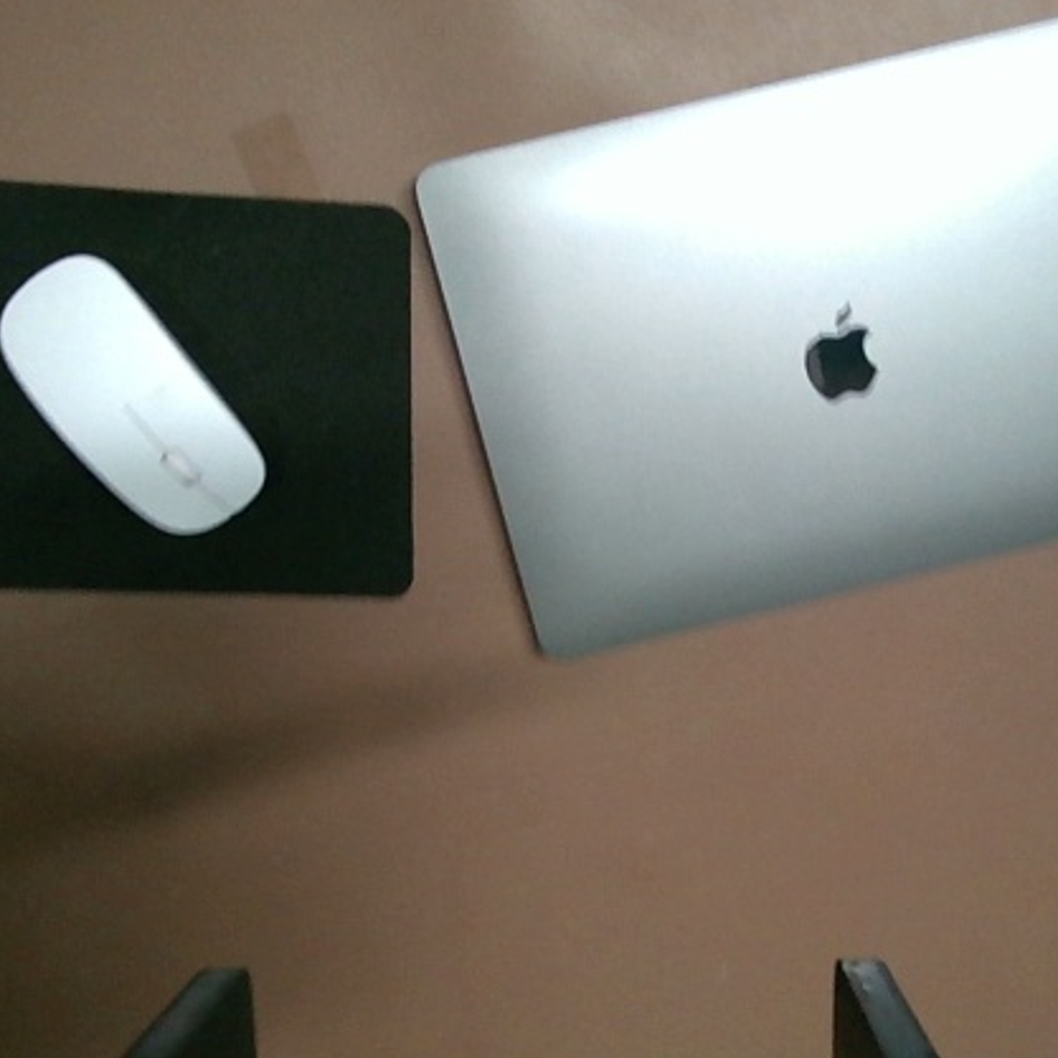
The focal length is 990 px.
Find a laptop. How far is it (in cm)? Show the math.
Location: (820, 336)
Edges: (789, 83), (903, 574)
Size in pixels = sqrt((903 - 789)^2 + (574 - 83)^2) = 504 px
Actual size ≈ 20.9 cm
Distance = focal length * actual size / size in pixels = 990 * 20.9 / 504 = 41.1 cm
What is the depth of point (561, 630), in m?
0.44
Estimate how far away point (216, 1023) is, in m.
0.14
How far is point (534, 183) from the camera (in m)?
0.38
